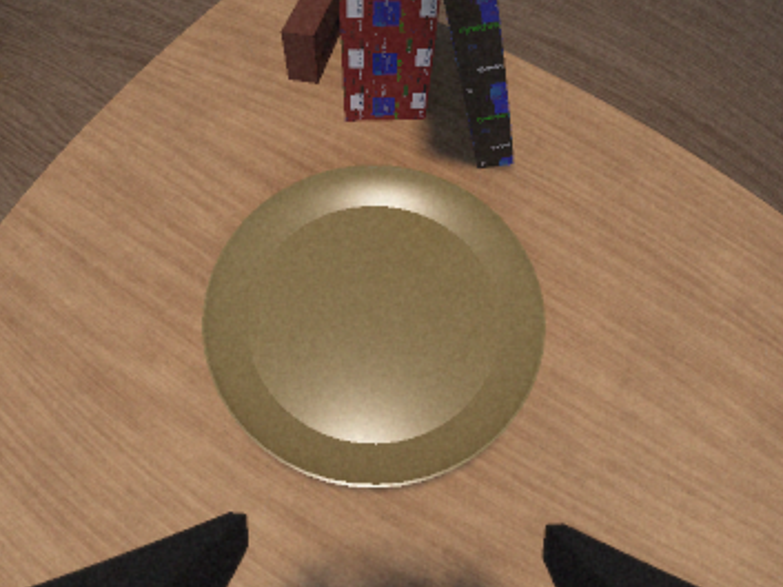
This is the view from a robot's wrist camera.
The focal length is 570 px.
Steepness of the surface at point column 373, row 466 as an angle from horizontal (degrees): 23 deg
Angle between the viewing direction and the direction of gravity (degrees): 23 deg
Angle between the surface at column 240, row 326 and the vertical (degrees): 74 deg
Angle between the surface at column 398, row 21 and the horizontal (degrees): 90 deg
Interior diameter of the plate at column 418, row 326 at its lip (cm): 25 centimetres
